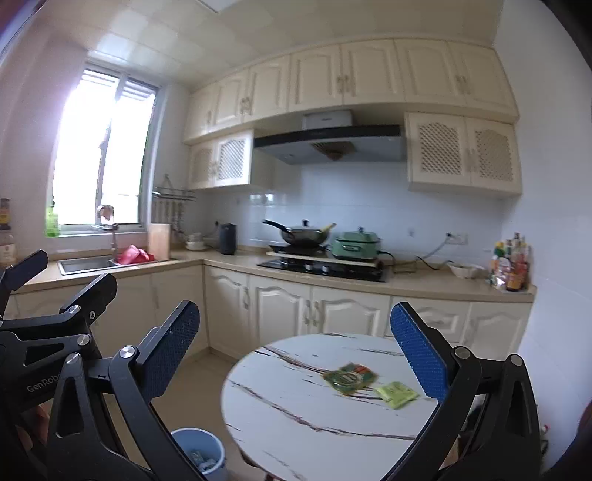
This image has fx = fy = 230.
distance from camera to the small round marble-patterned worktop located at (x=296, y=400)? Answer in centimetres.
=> about 38.0 centimetres
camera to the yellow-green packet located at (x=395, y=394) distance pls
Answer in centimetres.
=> about 36.6 centimetres
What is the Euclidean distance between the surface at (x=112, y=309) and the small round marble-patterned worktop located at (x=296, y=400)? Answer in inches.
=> about 41.0 inches
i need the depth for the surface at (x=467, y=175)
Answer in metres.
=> about 0.953 metres
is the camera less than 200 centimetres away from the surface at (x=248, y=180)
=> yes
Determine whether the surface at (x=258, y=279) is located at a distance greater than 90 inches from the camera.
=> no
